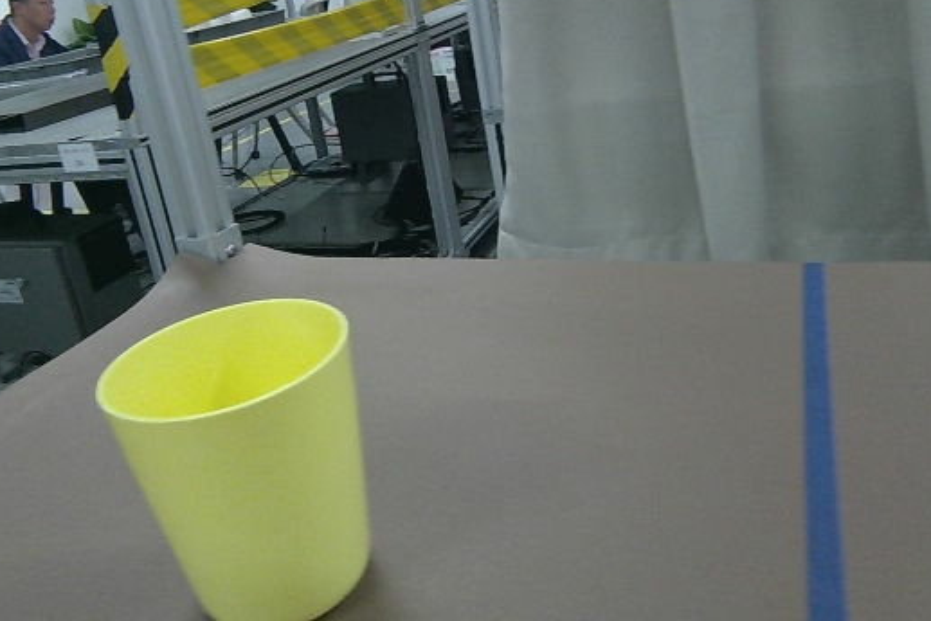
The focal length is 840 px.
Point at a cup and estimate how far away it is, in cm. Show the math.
Position in the image: (198, 436)
Endpoints: (135, 478), (360, 451)
Span in pixels = √((360 - 135)² + (478 - 451)²) = 227 px
Real span ≈ 6.9 cm
Distance = focal length · real span / span in pixels = 840 · 6.9 / 227 = 25.5 cm
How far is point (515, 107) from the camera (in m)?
1.100
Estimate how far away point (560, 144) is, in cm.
110.5
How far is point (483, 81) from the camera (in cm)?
114.2
